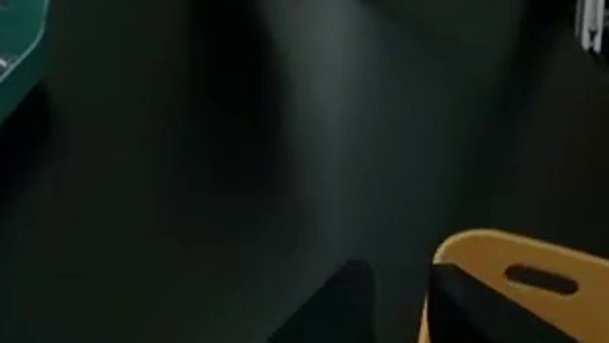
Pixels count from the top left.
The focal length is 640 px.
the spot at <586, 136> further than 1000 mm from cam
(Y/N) N
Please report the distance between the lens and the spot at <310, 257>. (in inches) about 13.2 in
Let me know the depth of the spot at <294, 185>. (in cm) about 37.7 cm
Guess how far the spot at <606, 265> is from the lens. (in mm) about 274 mm
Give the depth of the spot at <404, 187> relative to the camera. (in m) about 0.391 m
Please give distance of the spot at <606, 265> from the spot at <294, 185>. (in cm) about 17.7 cm
